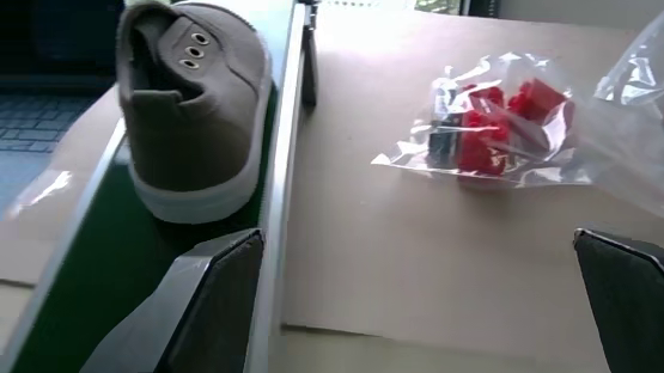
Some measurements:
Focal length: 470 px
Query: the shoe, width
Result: 0.061 m.
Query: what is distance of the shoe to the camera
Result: 0.182 m.
